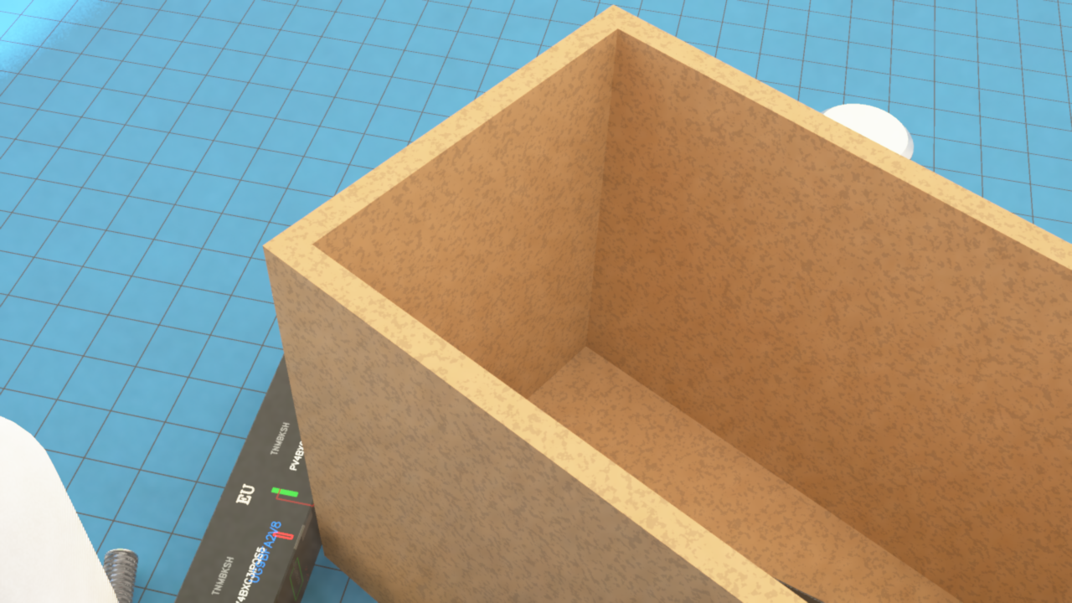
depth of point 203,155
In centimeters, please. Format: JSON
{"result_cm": 78.3}
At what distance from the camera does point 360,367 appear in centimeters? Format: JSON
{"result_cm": 43.3}
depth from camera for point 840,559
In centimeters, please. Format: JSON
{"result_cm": 60.0}
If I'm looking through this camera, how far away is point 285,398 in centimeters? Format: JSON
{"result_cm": 60.8}
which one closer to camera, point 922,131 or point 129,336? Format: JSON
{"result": "point 129,336"}
